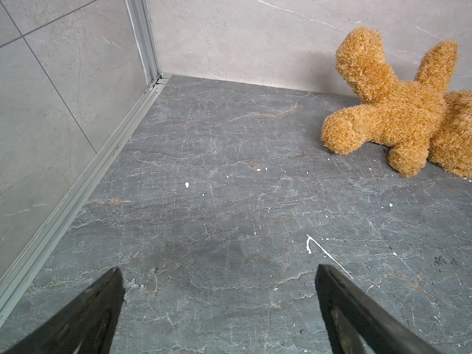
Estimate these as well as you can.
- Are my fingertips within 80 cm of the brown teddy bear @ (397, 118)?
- yep
